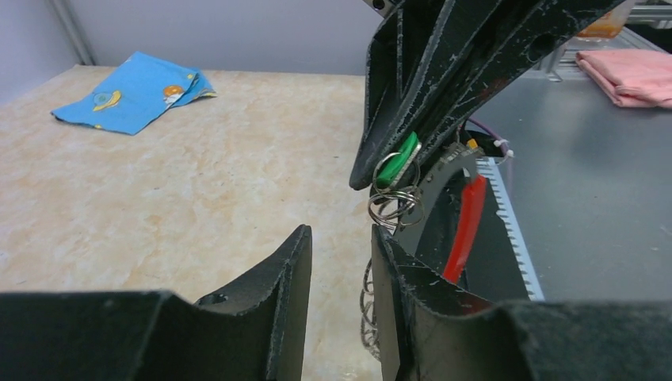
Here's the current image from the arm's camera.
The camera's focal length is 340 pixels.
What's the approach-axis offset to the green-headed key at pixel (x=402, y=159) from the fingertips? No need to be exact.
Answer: 1 cm.
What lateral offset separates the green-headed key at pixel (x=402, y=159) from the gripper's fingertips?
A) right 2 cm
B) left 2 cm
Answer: A) right 2 cm
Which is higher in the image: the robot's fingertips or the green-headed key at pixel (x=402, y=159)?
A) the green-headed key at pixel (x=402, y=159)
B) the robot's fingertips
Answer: A) the green-headed key at pixel (x=402, y=159)
